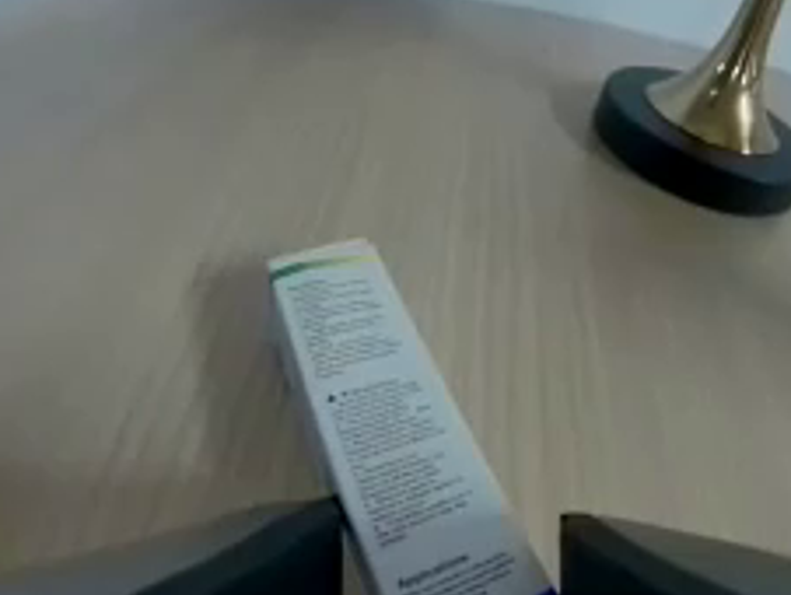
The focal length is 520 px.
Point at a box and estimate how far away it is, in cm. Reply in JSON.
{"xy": [397, 435], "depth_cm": 10.8}
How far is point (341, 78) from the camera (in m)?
0.297
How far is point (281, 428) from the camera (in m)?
0.139
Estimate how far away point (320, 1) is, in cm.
39.6
